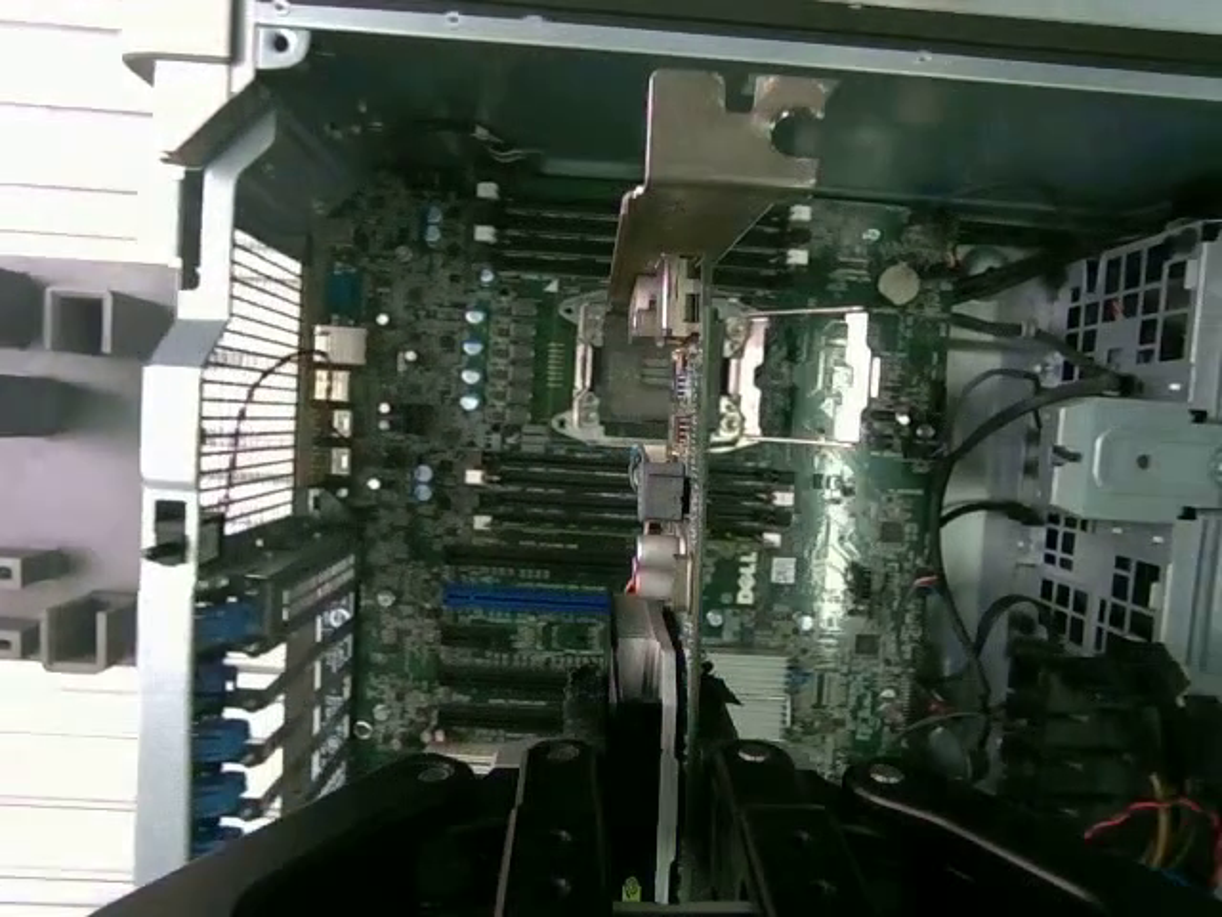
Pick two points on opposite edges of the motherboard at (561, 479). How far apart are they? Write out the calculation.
True size ≈ 29.7 cm
Endpoints: (316, 471), (923, 493)
Size in the image = sqrt((923 - 316)^2 + (493 - 471)^2) = 607 px
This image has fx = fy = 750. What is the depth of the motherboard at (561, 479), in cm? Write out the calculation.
Depth = focal length * true size / size in the image = 750 * 29.7 / 607 = 36.7 cm
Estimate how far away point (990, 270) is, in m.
0.383
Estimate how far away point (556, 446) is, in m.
0.371
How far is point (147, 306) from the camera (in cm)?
36.6
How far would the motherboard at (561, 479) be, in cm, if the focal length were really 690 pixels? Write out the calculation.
Depth = focal length * true size / size in the image = 690 * 29.7 / 607 = 33.8 cm
